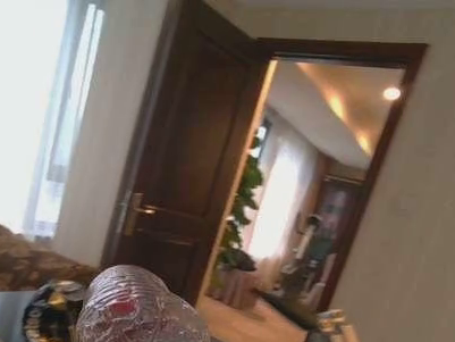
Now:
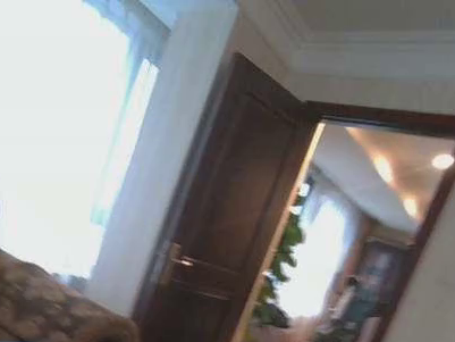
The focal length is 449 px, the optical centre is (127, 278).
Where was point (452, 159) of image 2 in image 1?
[399, 90]
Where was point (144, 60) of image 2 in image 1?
[90, 5]
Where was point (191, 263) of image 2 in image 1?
[154, 211]
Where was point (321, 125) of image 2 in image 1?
[273, 63]
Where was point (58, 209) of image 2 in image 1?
[15, 169]
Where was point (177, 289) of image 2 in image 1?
[143, 239]
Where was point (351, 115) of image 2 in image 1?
[302, 50]
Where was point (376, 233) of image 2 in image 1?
[332, 171]
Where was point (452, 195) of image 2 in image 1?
[400, 125]
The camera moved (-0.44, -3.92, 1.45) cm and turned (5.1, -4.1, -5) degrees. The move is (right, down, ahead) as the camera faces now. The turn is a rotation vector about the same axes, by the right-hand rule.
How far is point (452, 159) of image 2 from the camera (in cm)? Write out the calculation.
Match in image 1: (399, 90)
Lens distortion: small
With the camera's turn undone = (399, 90) rotated by (-5.1, 4.1, 5) degrees = (450, 153)
Shift in y = 153 - 159 = -6 px, too small to triangulate
Depth: about 221.4 cm
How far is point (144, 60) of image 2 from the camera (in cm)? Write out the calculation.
Match in image 1: (90, 5)
Lens distortion: small
With the camera's turn undone = (90, 5) rotated by (-5.1, 4.1, 5) degrees = (144, 57)
Shift in y = 57 - 60 = -3 px, too small to triangulate
Depth: about 314.3 cm
